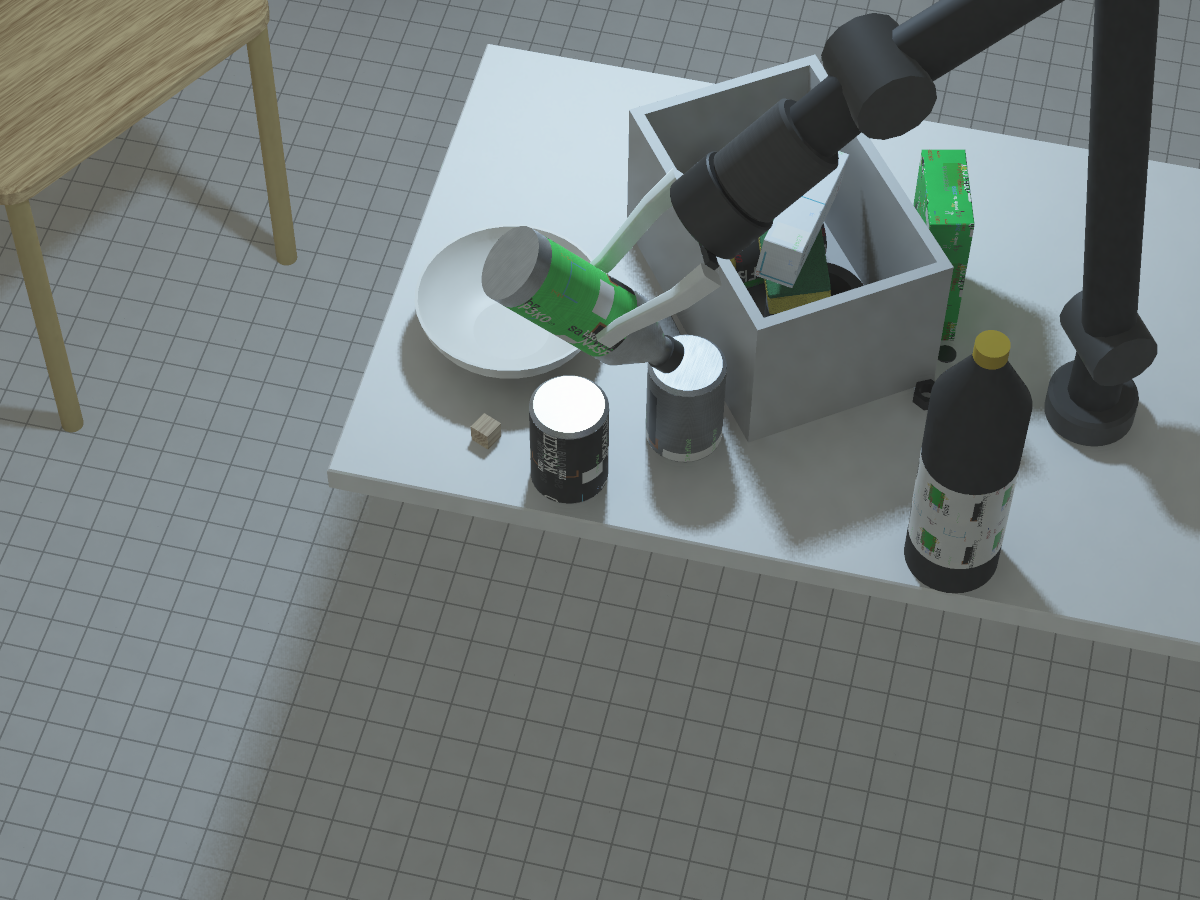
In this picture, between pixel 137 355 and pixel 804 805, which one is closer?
pixel 804 805

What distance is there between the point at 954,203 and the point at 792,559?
0.371 m

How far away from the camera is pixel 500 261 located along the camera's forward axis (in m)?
2.126

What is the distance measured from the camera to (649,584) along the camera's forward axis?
3245 millimetres

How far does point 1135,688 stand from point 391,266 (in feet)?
3.713

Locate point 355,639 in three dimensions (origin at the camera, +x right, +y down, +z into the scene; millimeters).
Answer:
(-295, 229, 3195)

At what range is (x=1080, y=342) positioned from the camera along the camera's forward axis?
8.064 feet

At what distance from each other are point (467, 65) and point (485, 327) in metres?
1.234

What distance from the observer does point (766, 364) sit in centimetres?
245.6

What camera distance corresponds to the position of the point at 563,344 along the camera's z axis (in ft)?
8.544

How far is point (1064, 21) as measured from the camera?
3.839m

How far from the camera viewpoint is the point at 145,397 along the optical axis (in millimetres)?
3415

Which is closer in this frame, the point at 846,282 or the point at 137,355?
the point at 846,282

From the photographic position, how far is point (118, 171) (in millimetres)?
3651

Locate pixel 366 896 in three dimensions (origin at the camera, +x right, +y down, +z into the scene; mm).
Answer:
(-264, 505, 2989)

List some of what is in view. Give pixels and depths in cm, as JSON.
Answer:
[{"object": "cube", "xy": [486, 431], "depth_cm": 252.5}, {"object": "box", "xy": [798, 230], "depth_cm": 245.2}]

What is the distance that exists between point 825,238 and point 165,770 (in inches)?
41.11

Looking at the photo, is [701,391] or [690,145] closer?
[701,391]
